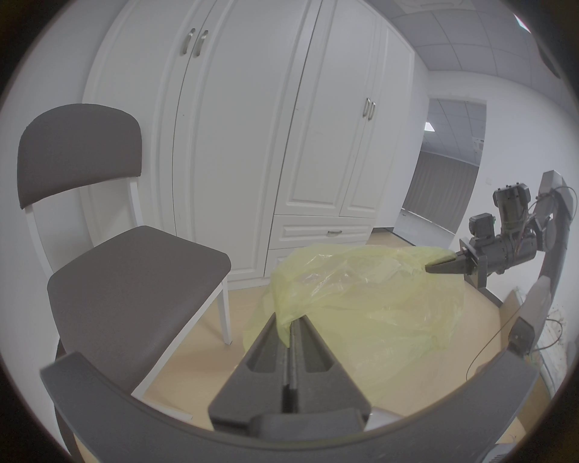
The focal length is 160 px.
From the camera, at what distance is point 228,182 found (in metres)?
0.533

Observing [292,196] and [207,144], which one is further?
[292,196]

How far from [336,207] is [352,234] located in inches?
11.42

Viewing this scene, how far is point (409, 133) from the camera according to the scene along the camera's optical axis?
1.634 m

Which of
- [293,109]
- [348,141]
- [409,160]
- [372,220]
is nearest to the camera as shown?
[293,109]

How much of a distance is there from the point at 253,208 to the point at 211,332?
1.821 feet

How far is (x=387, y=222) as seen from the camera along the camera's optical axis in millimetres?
2295

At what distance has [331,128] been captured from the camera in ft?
1.955

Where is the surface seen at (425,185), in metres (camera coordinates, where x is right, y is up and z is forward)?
(5.287, 1.837, 4.752)

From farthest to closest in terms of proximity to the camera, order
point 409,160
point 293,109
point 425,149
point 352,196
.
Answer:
point 425,149, point 409,160, point 352,196, point 293,109

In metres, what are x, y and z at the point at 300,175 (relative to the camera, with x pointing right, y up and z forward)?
(0.045, 0.244, 0.645)

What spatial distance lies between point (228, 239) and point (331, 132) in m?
0.647

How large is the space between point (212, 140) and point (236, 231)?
36.4 centimetres

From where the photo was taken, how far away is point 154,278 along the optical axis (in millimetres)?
244

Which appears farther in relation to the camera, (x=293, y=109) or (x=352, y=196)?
(x=352, y=196)

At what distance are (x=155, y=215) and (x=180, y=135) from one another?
0.296 meters

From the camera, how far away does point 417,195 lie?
16.753 feet

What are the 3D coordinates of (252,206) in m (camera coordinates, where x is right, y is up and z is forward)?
(-0.150, 0.103, 0.619)

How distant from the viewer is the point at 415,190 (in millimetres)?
5166

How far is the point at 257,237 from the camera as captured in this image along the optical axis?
0.697 metres

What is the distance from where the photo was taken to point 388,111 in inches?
26.09

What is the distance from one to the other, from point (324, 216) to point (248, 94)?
2.108ft

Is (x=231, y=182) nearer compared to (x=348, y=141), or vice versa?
(x=231, y=182)
